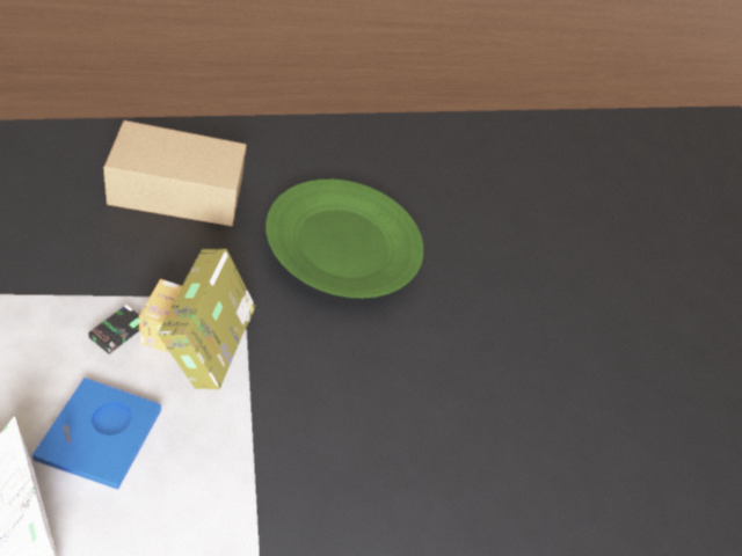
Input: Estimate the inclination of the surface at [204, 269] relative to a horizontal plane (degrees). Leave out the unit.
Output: 27
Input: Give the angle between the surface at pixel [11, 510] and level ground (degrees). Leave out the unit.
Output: 58
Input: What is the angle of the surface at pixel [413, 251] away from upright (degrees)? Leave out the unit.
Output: 69
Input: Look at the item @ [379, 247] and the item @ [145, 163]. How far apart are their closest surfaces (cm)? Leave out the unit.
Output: 4.6
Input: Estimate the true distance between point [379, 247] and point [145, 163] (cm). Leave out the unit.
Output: 34.2
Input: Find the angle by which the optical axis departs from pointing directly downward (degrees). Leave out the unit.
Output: 42
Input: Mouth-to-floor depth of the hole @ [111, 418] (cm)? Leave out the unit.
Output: 0.8
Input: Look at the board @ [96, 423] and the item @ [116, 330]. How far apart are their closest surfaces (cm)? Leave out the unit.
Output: 4.2
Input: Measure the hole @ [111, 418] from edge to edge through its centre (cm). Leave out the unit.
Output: 3.9
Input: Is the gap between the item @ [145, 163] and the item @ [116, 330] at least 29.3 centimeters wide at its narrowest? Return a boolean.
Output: False
